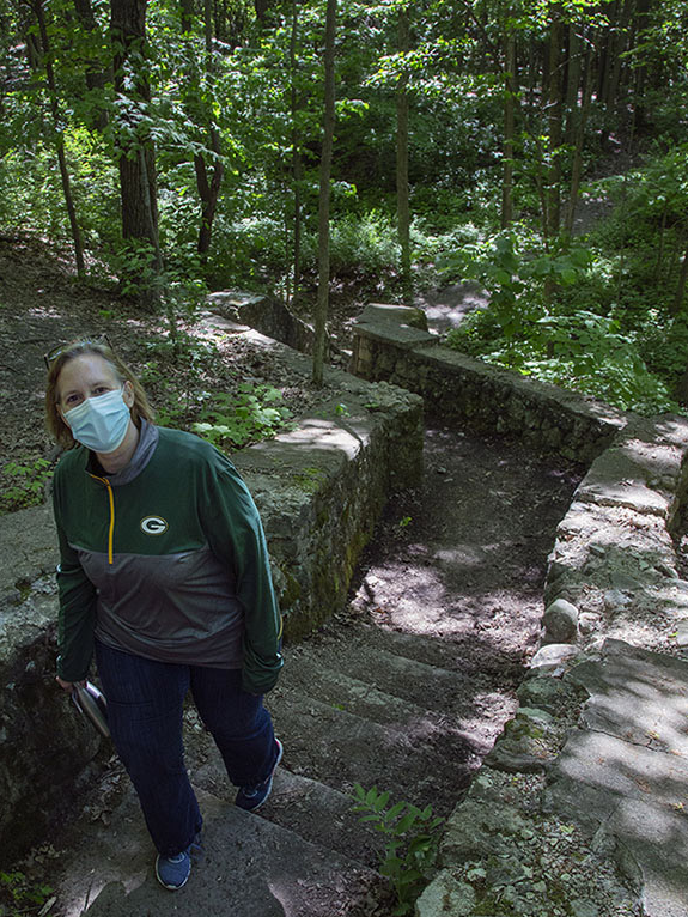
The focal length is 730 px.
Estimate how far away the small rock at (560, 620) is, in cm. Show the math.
Edges: (560, 597), (560, 643)
True size ≈ 24.8 cm
Apparent size = 643 − 597 = 46 px
Depth = focal length × true size ÷ apparent size = 730 × 24.8 ÷ 46 = 393.6 cm
